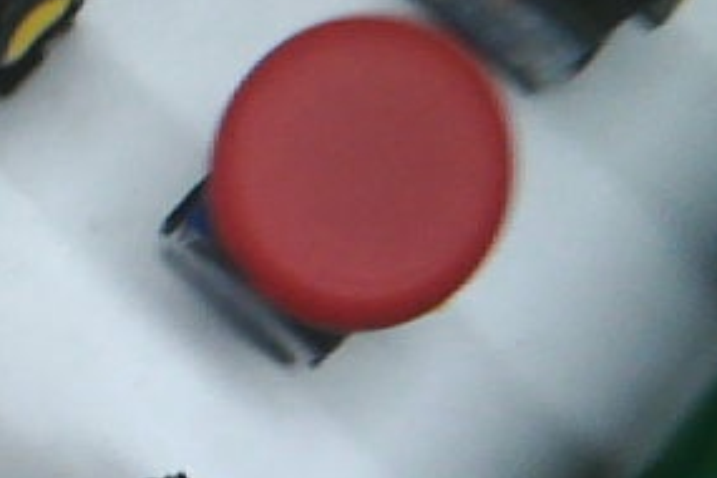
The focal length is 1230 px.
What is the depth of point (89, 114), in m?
0.23
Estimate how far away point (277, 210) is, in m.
0.15
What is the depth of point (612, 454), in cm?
23.3
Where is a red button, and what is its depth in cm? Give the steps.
Pixel: (358, 187)
Endpoints: (250, 283), (475, 59)
Span in the image = √((475 − 250)² + (283 − 59)²) = 317 px
Actual span ≈ 3.9 cm
Distance = focal length × actual span ÷ span in the image = 1230 × 3.9 ÷ 317 = 15.1 cm
